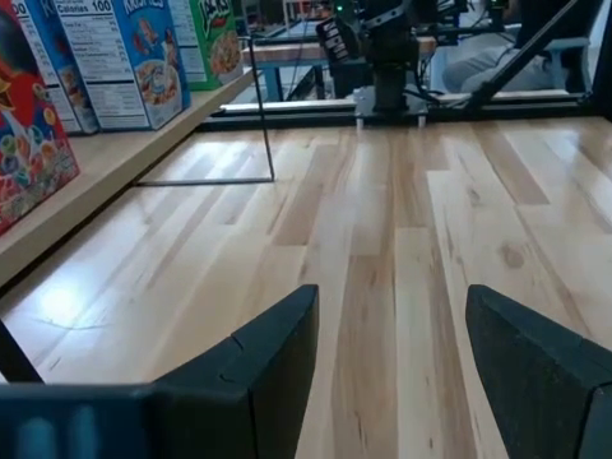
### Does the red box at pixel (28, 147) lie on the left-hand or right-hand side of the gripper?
left

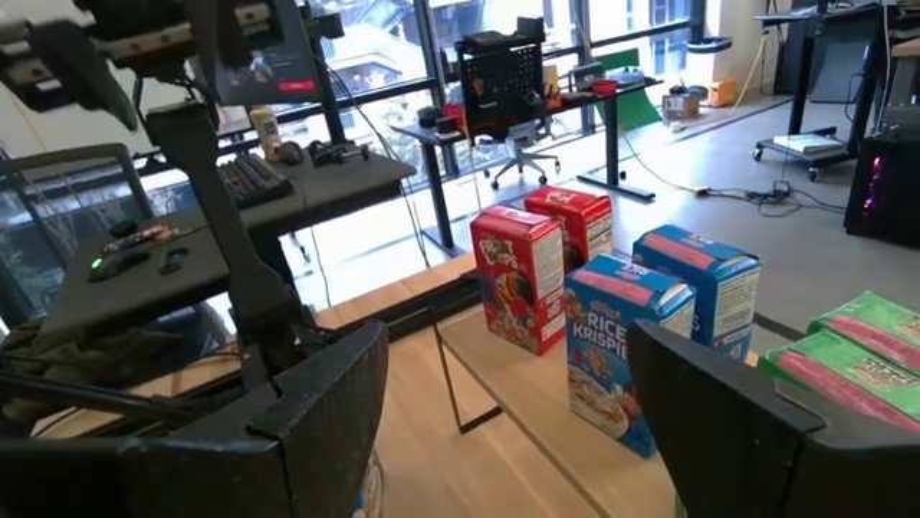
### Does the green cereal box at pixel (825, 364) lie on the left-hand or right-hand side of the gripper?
right

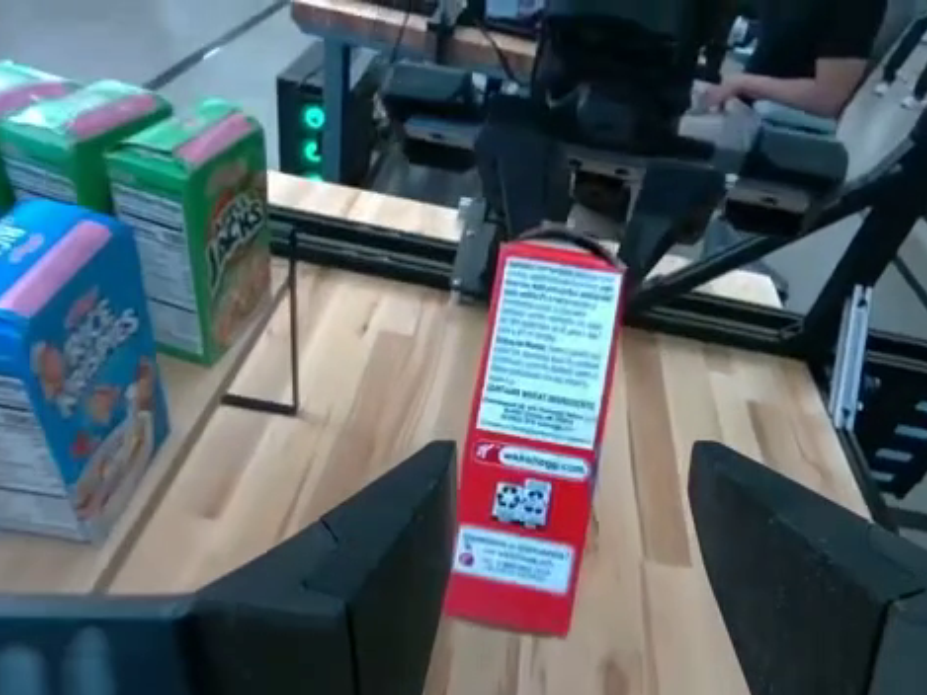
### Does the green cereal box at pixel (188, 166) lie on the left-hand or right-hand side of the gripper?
left

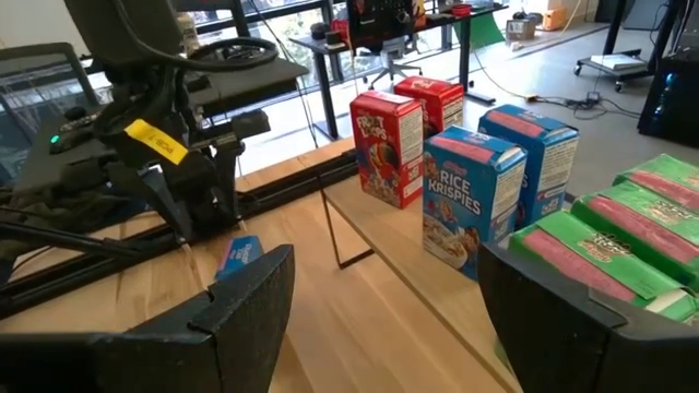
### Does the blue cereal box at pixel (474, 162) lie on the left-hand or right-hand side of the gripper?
right

